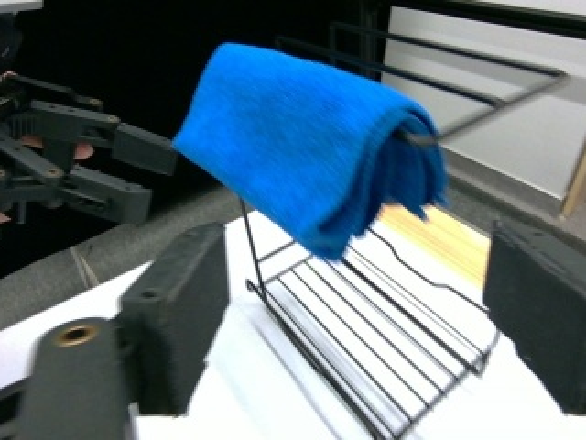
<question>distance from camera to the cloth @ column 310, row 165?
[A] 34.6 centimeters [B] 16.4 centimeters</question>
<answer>B</answer>
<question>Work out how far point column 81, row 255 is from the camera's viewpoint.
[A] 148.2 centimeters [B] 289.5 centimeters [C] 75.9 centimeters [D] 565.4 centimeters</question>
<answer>A</answer>
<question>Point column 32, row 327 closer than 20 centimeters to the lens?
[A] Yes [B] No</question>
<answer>B</answer>
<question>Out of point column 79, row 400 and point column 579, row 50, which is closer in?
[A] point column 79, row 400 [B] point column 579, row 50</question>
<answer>A</answer>
